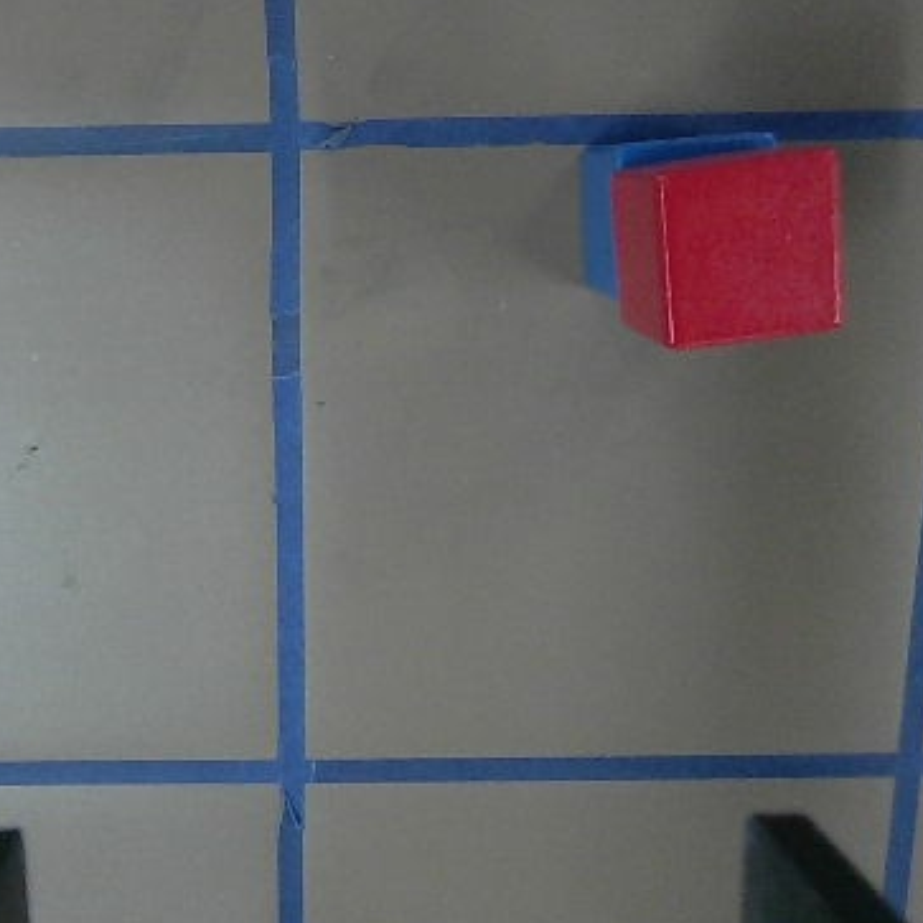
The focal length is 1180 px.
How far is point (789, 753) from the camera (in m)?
0.46
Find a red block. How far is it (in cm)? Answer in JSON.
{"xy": [728, 237], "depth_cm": 32.0}
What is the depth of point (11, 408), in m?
0.43
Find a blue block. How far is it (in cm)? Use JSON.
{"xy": [603, 161], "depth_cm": 37.6}
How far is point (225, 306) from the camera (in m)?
0.42
